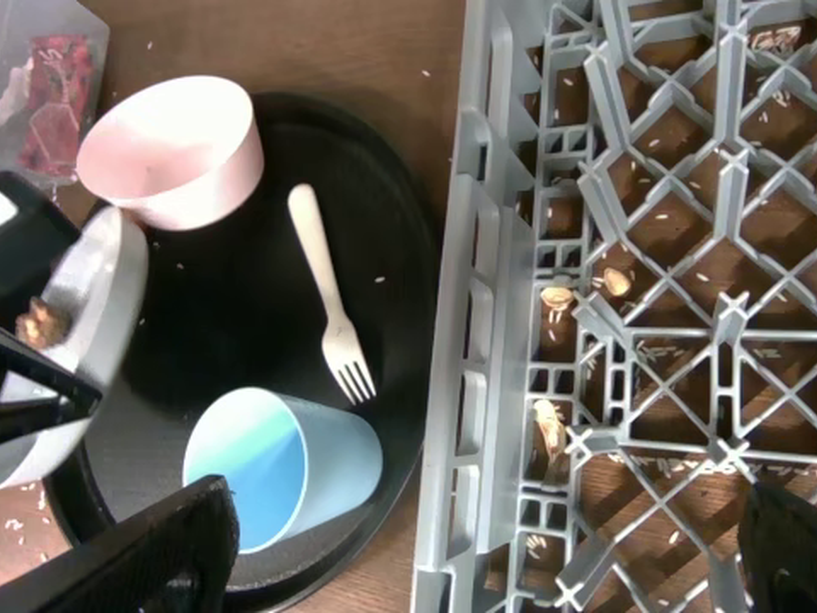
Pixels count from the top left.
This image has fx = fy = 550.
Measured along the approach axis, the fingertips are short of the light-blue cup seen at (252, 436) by 16 cm.
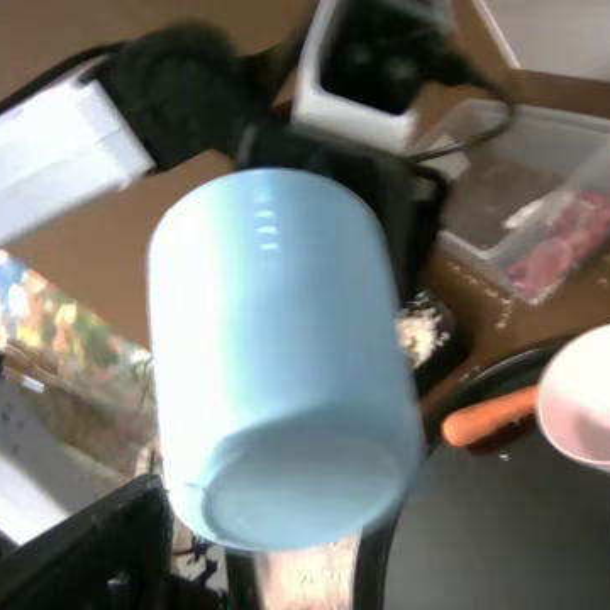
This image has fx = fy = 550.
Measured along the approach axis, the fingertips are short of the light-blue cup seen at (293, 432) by 3 cm.
